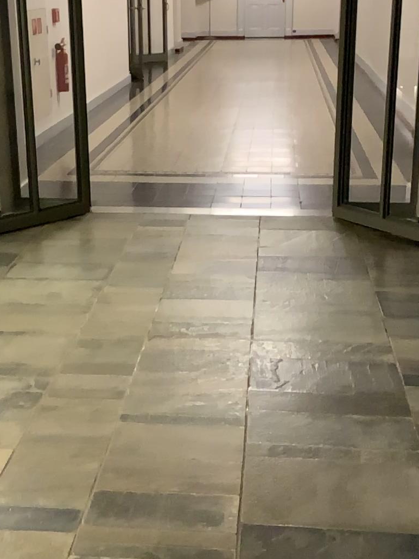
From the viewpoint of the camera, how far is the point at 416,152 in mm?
4781

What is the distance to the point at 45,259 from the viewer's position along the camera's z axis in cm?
465

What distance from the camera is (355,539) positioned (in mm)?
2467

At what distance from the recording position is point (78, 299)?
13.6 feet

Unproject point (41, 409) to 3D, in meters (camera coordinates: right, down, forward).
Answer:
(-0.61, 0.47, 3.17)

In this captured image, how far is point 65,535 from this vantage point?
2.48m

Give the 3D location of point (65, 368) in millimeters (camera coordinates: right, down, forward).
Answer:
(-573, 354, 3476)

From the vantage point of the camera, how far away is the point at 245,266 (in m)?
4.55

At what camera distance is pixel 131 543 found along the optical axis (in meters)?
2.45

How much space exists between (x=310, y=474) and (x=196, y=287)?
1660 mm

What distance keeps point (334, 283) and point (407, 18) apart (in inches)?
61.4

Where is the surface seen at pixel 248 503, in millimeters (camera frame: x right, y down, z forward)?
(116, 659, 2627)

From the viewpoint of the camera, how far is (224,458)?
286 centimetres

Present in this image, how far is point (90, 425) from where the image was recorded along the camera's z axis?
3063 mm
